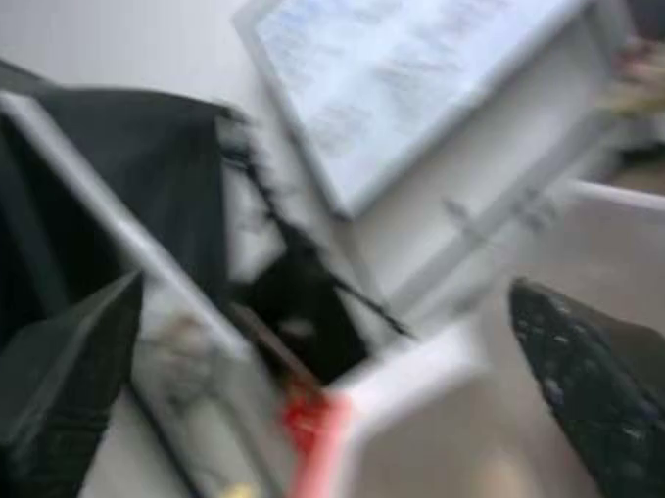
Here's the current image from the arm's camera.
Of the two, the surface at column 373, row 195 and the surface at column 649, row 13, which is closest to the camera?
Comparing how far the surface at column 373, row 195 and the surface at column 649, row 13 are from the camera, the nearer is the surface at column 649, row 13.

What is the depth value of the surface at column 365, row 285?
The surface at column 365, row 285 is at a depth of 2.64 m.

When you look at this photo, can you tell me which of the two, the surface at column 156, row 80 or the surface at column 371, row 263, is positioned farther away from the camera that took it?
Out of the surface at column 156, row 80 and the surface at column 371, row 263, the one further from the camera is the surface at column 371, row 263.

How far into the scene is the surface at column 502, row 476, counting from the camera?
The z-distance from the camera to the surface at column 502, row 476 is 0.36 m.

